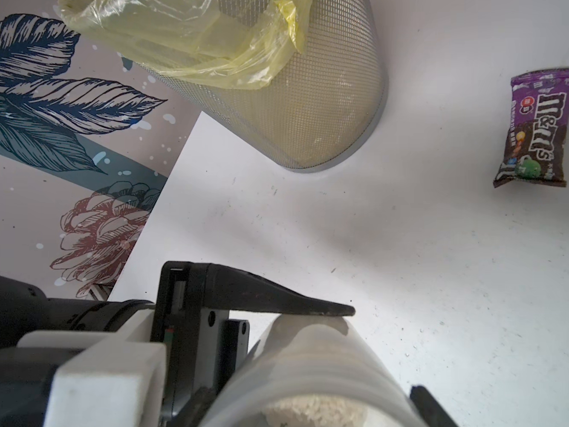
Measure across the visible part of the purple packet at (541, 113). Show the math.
Real span ≈ 12.0 cm
Edges: (530, 182), (549, 69)
Apparent span = √((549 - 530)² + (182 - 69)²) = 115 px
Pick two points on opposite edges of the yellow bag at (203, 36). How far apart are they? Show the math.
Real span ≈ 16.2 cm
Edges: (88, 36), (304, 36)
Apparent span = 304 - 88 = 216 px
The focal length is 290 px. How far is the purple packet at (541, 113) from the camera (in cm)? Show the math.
Distance = focal length · real span / apparent span = 290 · 12.0 / 115 = 30.3 cm
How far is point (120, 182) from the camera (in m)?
0.610
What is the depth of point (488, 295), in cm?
29.0
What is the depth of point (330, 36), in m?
0.271
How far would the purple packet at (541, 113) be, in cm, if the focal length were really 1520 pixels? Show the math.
Distance = focal length · real span / apparent span = 1520 · 12.0 / 115 = 158.6 cm
